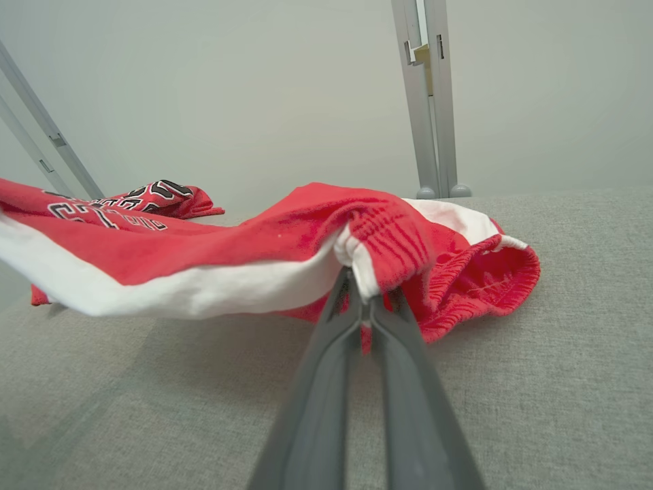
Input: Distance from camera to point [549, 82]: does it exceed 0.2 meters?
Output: Yes.
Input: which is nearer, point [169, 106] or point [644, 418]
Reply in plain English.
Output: Point [644, 418] sits closer.
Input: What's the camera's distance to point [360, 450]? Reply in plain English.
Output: About 0.167 meters.
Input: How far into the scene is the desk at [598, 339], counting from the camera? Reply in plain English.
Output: Depth: 0.174 meters.
